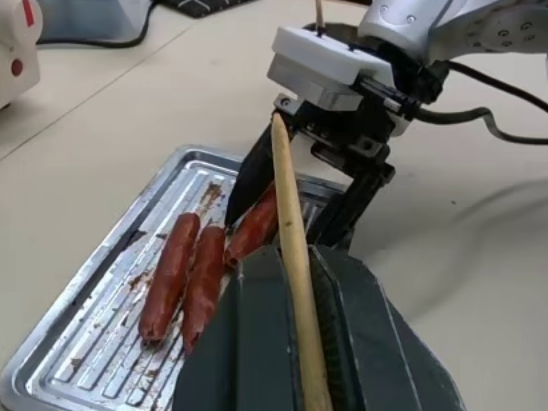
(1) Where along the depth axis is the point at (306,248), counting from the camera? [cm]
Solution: 9.4 centimeters
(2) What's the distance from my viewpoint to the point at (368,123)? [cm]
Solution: 29.1 centimeters
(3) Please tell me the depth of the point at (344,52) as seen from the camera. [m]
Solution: 0.256 meters
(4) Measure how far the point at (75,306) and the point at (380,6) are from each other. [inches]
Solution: 9.5 inches
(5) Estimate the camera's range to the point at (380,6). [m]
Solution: 0.313 meters
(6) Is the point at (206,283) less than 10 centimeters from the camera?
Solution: no
